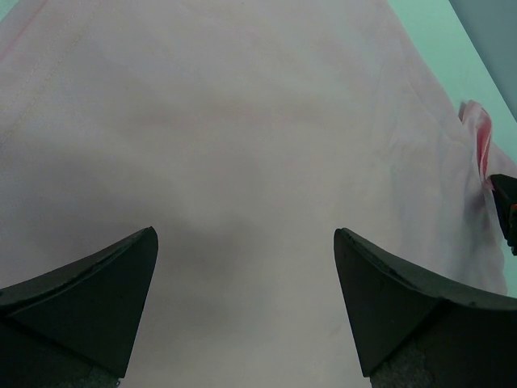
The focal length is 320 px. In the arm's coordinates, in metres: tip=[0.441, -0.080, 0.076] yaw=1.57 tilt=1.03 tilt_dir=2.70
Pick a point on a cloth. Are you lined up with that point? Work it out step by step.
Cloth: at (248, 128)
Going straight down, the gripper lands at: (195, 225)
Error right in the picture ≈ 0.037 m
Error up in the picture ≈ 0.064 m
Picture right, in the arm's axes = (cos(yaw), sin(yaw)) = (cos(1.57), sin(1.57)) = (0.001, 1.000)
Picture up, in the arm's axes = (-sin(yaw), cos(yaw)) = (-1.000, 0.001)
Move = error right · picture right + error up · picture up = 0.037 · (0.001, 1.000) + 0.064 · (-1.000, 0.001) = (-0.064, 0.037) m
Goal = tip + move = (0.441, -0.080) + (-0.064, 0.037) = (0.377, -0.043) m
Length of the move = √((-0.064)² + 0.037²) = 0.074 m
Lined up (within 0.02 m)? 0.074 ≥ 0.02, so no
